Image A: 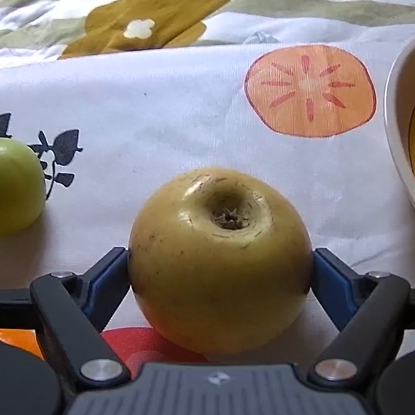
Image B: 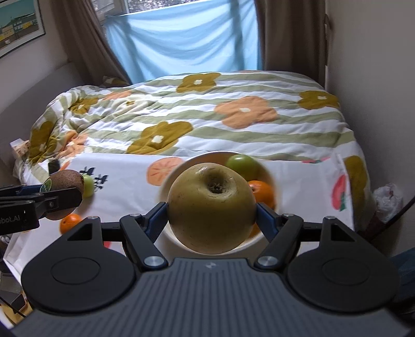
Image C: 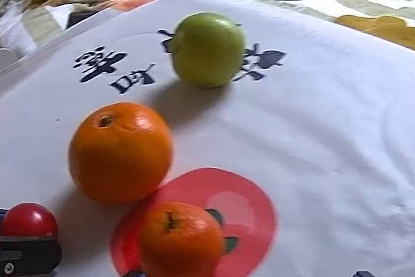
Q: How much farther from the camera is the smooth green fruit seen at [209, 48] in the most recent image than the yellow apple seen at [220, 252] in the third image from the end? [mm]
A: 148mm.
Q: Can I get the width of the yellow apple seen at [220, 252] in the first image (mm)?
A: 56mm.
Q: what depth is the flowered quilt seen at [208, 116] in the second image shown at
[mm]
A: 838mm.
